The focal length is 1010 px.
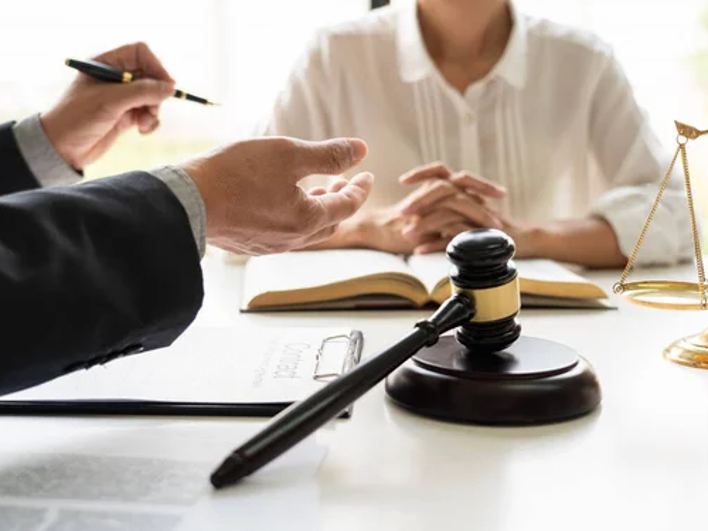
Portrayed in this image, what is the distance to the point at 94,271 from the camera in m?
0.69

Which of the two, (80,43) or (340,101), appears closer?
(340,101)

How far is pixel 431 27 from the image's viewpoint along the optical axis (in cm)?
201

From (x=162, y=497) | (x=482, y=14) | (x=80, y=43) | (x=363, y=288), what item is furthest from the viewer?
(x=80, y=43)

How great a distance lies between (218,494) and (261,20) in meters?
2.45

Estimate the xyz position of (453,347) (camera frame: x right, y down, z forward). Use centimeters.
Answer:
(8, 7, 85)

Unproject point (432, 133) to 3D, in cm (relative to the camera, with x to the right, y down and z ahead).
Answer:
(15, -26, 196)

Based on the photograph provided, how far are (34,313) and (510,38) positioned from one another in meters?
1.48

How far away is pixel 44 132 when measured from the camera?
1260 millimetres

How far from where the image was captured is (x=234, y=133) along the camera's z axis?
297 centimetres

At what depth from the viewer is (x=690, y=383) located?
90 cm

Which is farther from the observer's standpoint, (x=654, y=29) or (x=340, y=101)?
(x=654, y=29)

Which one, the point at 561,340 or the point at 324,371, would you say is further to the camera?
the point at 561,340

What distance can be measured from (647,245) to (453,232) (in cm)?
31

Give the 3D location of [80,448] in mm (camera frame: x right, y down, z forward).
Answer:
(-197, 131, 729)

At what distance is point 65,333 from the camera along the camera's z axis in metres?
0.68

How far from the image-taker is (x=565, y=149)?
2.02 meters

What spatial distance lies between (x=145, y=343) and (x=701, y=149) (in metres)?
3.34

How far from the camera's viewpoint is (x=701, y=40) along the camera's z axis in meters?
3.35

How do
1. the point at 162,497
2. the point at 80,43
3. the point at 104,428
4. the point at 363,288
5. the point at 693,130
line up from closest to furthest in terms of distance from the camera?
the point at 162,497 < the point at 104,428 < the point at 693,130 < the point at 363,288 < the point at 80,43

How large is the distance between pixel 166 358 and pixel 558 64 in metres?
1.28

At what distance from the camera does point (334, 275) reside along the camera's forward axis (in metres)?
1.31

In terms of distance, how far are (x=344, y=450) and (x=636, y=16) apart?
2679 millimetres
